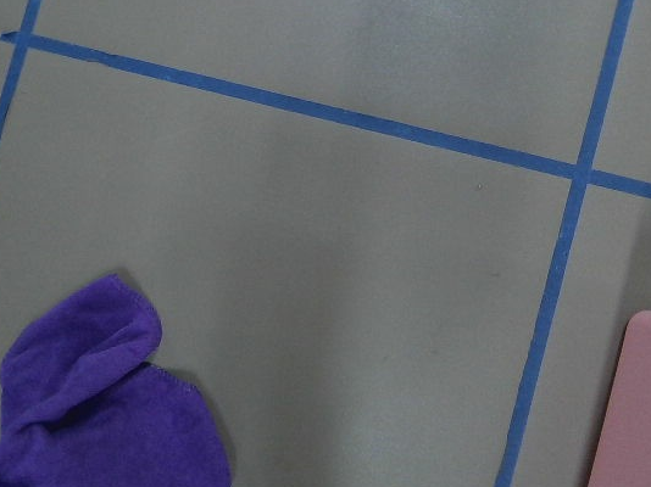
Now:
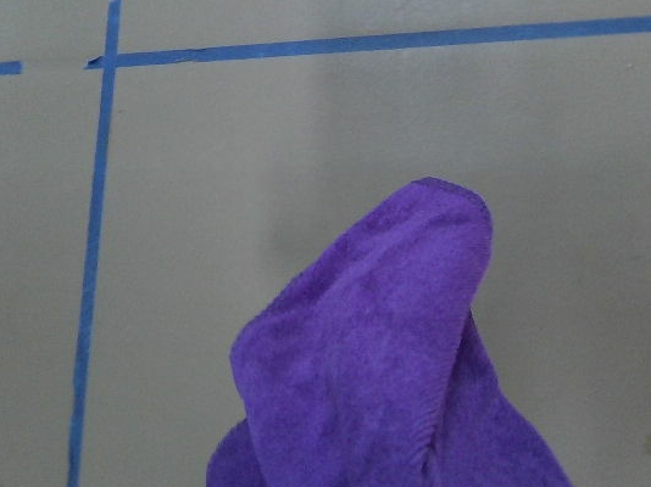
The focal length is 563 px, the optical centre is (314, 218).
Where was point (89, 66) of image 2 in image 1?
[2, 38]
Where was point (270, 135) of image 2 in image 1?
[156, 157]
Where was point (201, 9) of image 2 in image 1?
[122, 14]
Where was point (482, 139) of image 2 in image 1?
[338, 215]
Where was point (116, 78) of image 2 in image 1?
[26, 58]
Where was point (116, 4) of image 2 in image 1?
out of view
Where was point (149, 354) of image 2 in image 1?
[4, 326]
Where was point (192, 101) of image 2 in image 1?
[92, 103]
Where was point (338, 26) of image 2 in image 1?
[243, 72]
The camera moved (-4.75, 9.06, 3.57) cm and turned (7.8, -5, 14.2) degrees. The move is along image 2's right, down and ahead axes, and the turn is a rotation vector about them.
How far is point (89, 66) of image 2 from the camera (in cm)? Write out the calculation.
In image 1: (2, 38)
Lens distortion: small
With the camera's turn undone = (2, 38) rotated by (-7.8, 5, -14.2) degrees = (47, 194)
Parallax in y = 194 - 66 = 128 px
Pixels from centre = 194 - 218 = -24 px
Depth = (focal length * move down - pixels from centre * move ahead) / parallax = (563 * 9.06 - (-24) * 3.57) / 128 = (5100.78 - (-85.68)) / 128 = 5186.46 / 128 = 40.5 cm
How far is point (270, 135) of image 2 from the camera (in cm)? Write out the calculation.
In image 1: (156, 157)
Lens distortion: small
With the camera's turn undone = (156, 157) rotated by (-7.8, 5, -14.2) degrees = (207, 267)
Parallax in y = 267 - 135 = 132 px
Pixels from centre = 267 - 218 = 49 px
Depth = (focal length * move down - pixels from centre * move ahead) / parallax = (563 * 9.06 - 49 * 3.57) / 132 = (5100.78 - 174.93) / 132 = 4925.85 / 132 = 37.3 cm
